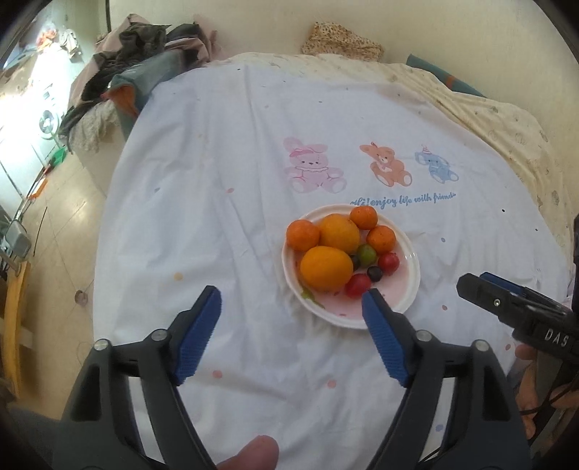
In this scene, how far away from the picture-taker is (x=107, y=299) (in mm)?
220

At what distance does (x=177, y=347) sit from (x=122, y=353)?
2.6 cm

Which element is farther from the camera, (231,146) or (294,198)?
(231,146)

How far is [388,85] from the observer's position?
687 mm

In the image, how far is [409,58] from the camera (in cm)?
102.8

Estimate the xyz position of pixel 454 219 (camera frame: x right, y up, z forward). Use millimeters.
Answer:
(334, 25, 365)

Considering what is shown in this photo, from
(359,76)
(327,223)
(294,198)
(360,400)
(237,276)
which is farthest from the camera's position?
(359,76)

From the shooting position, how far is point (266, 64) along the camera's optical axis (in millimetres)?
705

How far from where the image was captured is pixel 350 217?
0.32 m

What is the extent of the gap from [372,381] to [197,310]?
0.23 meters

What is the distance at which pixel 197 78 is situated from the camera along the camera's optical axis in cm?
52.7

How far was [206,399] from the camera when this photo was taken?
0.17 metres

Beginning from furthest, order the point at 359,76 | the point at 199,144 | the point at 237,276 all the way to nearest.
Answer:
the point at 359,76 → the point at 199,144 → the point at 237,276

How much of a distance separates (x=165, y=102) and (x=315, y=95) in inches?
17.62

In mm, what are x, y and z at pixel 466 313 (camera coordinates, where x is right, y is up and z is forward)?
(277, -128, 252)

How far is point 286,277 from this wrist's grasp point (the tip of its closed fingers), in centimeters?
13.7

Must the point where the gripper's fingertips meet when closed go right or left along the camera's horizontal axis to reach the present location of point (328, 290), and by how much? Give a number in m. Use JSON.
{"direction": "right", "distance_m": 0.045}

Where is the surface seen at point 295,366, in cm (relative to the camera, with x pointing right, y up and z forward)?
(0.5, -15.1, 21.8)

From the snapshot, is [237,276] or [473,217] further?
[473,217]

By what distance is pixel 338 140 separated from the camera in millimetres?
470

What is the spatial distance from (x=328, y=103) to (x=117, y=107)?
56.0cm

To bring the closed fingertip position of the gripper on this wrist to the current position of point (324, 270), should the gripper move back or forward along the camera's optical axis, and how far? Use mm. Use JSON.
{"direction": "forward", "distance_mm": 117}

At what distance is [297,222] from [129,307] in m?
0.24

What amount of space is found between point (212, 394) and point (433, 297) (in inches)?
12.49

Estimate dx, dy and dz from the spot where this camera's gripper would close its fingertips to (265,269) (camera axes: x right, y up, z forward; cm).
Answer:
(-3.2, -1.3, 15.2)

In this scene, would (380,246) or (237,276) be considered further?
(380,246)

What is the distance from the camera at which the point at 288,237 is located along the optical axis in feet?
0.93
